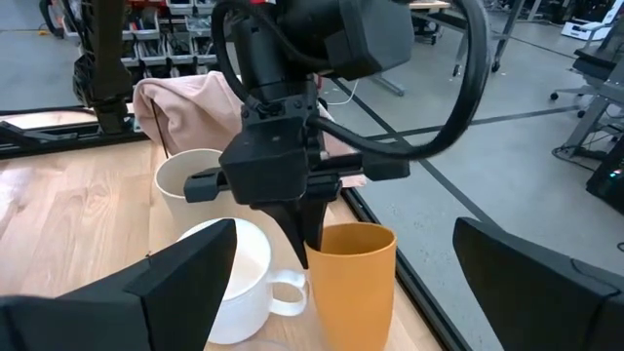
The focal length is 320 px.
Estimate the distance that separates the small orange cup seen at (353,271) and the spot at (523,99). Tell me briefly. -> Around 3400 millimetres.
Which object, the small orange cup seen at (353,271) or the spot at (151,16), has more distance to the camera? Tell me briefly. -> the spot at (151,16)
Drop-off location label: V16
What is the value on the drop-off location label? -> The drop-off location label is V16.
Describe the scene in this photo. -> A black robot gripper is at the rim of an orange cup near the edge of a light wooden table, with a white mug and a beige cup close by. A pink cloth lies behind them. The background shows a grey floor with dark lines, shelving and office-style furniture.
Depth to the spot at (523,99), please. Tell me briefly. -> 2921 millimetres.
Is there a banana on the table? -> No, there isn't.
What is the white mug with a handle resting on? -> The wooden tabletop.
